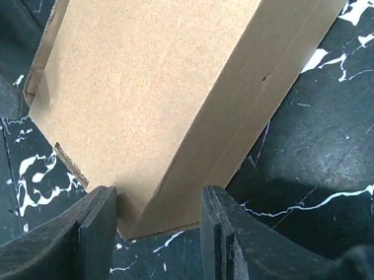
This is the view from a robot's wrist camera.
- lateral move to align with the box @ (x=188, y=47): Right by 12 mm.
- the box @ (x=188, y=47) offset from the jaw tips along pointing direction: 25 mm.
